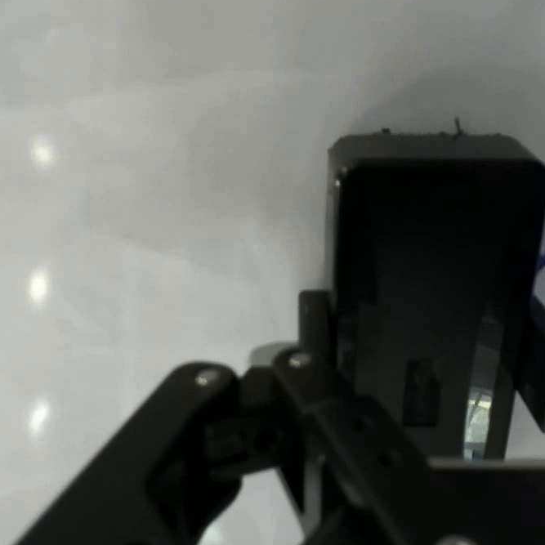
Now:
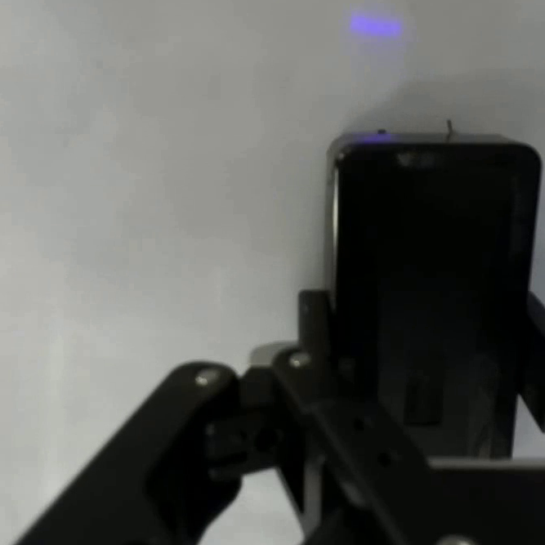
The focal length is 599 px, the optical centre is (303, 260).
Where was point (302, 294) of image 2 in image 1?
on the gripper
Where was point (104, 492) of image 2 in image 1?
on the gripper
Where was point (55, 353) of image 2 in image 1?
hidden
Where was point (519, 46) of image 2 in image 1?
out of view
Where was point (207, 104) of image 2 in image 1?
out of view
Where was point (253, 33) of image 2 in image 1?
out of view
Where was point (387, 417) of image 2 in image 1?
on the gripper
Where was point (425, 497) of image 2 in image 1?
on the gripper
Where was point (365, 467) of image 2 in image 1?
on the gripper
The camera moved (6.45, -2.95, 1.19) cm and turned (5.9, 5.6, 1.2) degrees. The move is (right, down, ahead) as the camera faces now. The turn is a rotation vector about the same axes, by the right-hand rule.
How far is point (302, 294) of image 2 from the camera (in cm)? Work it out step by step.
In image 1: it moves with the camera, so can't triangulate
Depth ~ 15.9 cm
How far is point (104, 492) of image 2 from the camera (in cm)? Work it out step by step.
In image 1: it moves with the camera, so can't triangulate
Depth ~ 8.7 cm
